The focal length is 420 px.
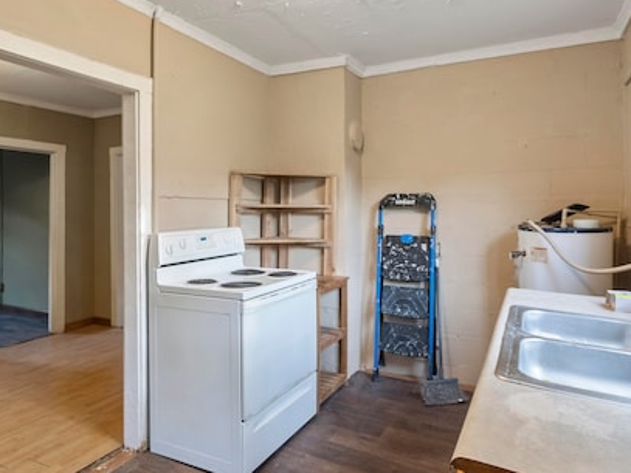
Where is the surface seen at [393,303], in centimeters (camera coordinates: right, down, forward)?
(58, 49, 313)

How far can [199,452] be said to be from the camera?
7.07ft

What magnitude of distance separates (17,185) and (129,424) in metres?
4.02

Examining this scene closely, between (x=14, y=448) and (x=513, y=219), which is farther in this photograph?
(x=513, y=219)

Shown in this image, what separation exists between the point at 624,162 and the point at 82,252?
498 centimetres

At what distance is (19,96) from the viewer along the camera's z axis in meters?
3.87

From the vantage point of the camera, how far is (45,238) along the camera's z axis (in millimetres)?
4796

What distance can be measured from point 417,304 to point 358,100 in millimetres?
1646

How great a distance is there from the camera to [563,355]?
4.27 feet

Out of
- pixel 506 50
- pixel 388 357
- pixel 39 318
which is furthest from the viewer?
pixel 39 318

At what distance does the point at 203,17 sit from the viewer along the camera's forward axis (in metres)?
2.37

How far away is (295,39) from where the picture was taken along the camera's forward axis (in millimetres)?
2687

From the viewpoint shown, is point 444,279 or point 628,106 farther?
point 444,279

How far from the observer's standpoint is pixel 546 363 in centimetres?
132

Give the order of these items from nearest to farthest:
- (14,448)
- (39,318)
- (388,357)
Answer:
(14,448), (388,357), (39,318)

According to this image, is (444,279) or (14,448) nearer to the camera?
(14,448)

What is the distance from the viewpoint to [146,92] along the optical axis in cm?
219

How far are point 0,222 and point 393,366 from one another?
4.98 meters

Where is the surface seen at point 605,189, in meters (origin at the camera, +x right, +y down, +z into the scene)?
(1.85, -0.30, 2.63)

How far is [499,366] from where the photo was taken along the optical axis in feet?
3.61

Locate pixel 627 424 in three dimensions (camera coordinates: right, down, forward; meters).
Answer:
(0.60, 0.36, 0.82)

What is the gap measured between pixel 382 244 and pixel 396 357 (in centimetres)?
88

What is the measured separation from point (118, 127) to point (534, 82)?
13.2 feet
